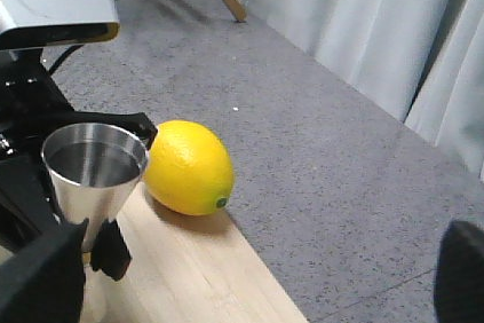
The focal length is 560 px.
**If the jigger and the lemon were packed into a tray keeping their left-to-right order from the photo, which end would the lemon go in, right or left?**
Right.

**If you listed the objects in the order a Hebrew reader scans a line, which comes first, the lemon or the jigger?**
The lemon.

